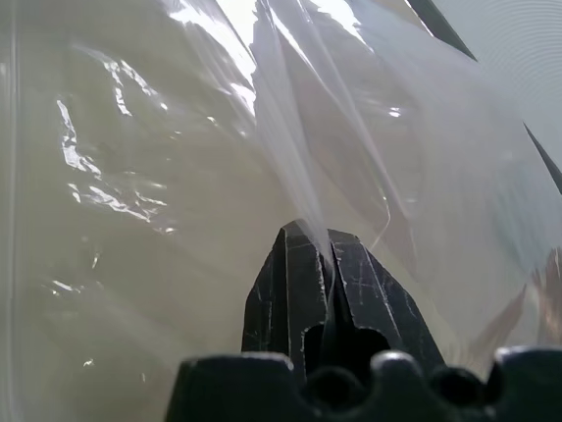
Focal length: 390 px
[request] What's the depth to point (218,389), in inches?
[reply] 2.4 inches, roughly.
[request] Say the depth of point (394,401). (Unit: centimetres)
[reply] 6.0 centimetres or so.
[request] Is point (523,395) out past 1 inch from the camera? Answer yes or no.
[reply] yes
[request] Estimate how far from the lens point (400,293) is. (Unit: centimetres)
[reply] Roughly 7.4 centimetres from the viewpoint.
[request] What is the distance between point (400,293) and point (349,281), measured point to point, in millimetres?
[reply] About 10 millimetres apart.
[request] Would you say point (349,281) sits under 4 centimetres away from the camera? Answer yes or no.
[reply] no
